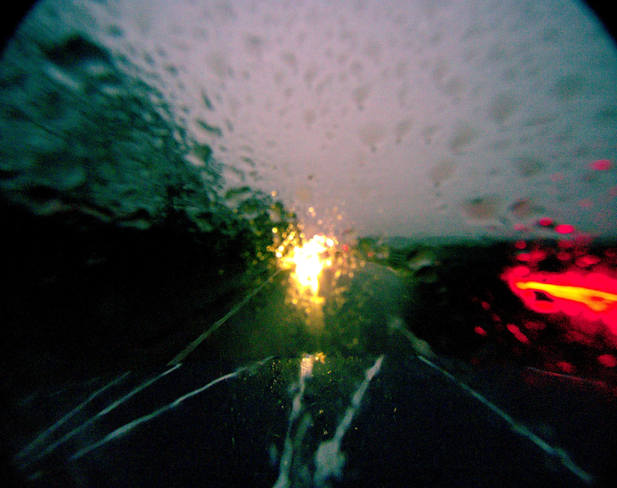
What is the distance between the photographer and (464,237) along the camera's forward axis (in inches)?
92.8

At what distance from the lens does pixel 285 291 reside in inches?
304

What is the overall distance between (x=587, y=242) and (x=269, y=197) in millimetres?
51146

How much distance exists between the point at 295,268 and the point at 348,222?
510 inches

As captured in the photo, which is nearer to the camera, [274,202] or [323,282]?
[323,282]

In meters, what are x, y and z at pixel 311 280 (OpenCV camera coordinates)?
(0.10, 1.55, 9.82)

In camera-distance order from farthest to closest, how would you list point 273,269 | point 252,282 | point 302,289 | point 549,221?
point 273,269, point 252,282, point 302,289, point 549,221

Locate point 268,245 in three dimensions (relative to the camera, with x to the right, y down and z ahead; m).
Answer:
(-7.80, -0.22, 41.44)

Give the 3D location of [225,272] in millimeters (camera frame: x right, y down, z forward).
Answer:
(-5834, 1827, 15004)

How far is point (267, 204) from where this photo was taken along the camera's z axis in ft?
165

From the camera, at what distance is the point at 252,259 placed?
28166mm

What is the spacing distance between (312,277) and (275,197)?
44.1 m

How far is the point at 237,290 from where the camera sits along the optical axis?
896 cm

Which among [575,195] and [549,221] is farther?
[549,221]

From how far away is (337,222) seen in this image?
252 cm

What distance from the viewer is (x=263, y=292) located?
7.69 m

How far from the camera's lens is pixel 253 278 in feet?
40.6

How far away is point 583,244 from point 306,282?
830 cm

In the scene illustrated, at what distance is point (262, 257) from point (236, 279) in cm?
1915

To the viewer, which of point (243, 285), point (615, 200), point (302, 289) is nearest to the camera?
point (615, 200)

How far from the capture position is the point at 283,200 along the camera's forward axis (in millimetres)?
50190

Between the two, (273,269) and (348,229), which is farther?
(273,269)

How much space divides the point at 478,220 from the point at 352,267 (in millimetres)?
12731
